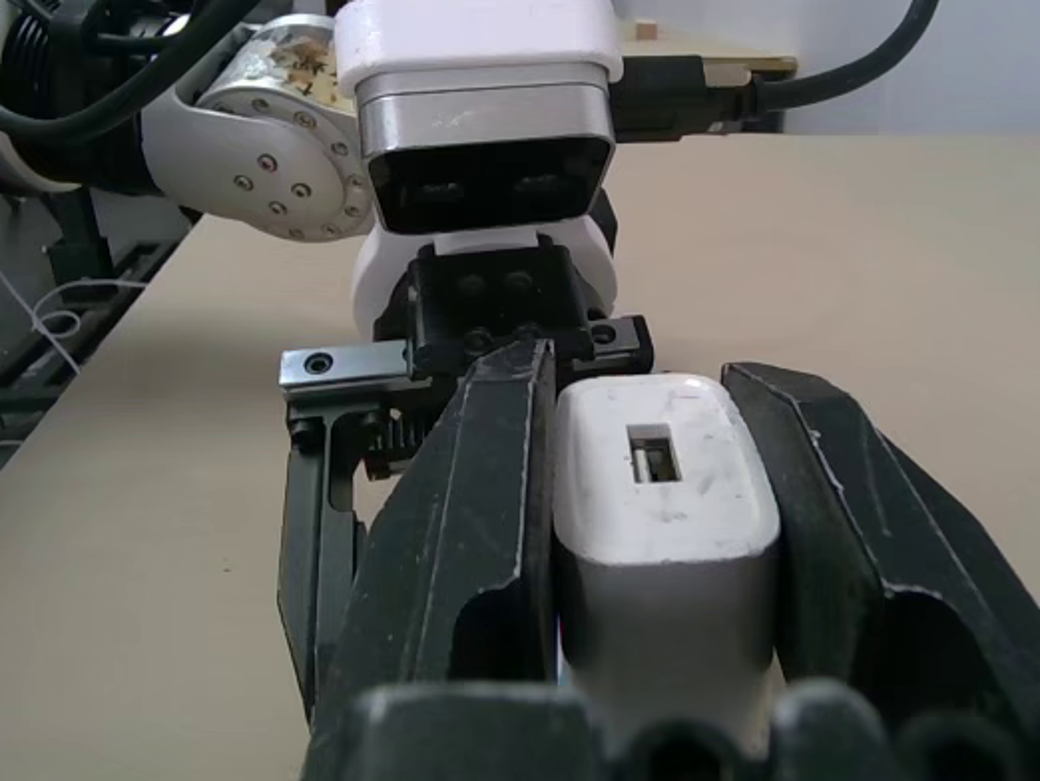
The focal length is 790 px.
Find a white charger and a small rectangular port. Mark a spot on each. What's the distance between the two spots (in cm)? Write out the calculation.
White charger: at (664, 511), depth ≈ 7.6 cm
Small rectangular port: at (652, 441), depth ≈ 8.6 cm
Gap in the image plane ≈ 0.5 cm
Depth gap = 8.6 - 7.6 = 1.0 cm
Distance = √(gap in the image plane² + depth gap²) = √(0.5² + 1.0²) = 1.1 cm
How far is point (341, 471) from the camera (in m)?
0.150
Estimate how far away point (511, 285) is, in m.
0.172
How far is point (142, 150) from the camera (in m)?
0.231
